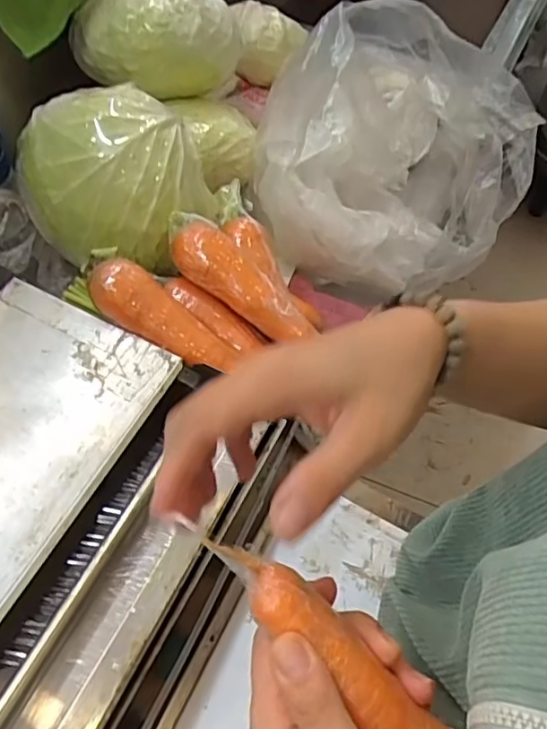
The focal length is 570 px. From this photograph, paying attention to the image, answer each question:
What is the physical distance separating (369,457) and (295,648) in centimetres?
8.2

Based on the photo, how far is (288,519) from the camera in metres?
0.223

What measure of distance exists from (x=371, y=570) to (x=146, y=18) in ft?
1.889

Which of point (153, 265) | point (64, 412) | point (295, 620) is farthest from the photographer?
point (153, 265)

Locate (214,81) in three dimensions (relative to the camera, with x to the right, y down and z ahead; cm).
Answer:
(-7.0, -33.8, 68.5)

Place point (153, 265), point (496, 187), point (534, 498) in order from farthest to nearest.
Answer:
point (496, 187), point (153, 265), point (534, 498)

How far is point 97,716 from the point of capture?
1.033 feet

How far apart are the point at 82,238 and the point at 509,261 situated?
5.562ft

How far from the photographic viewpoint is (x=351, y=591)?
16.46 inches

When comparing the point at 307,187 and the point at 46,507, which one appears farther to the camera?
the point at 307,187

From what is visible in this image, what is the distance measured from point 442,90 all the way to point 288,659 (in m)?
0.725

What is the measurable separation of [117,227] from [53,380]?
16.3 cm

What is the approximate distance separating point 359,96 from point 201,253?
0.898ft

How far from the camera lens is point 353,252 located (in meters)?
0.588

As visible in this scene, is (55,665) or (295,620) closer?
(295,620)

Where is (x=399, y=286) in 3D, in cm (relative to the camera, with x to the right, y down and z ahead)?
(13.5, -8.4, 61.9)

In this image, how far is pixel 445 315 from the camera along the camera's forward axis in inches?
10.43

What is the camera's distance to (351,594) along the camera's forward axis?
1.368ft

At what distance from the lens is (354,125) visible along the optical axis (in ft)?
1.934

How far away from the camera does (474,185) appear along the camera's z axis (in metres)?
0.701

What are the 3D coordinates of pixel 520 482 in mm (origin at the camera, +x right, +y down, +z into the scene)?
(141, 68, 330)

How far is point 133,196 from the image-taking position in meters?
0.499

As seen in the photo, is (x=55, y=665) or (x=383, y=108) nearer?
(x=55, y=665)
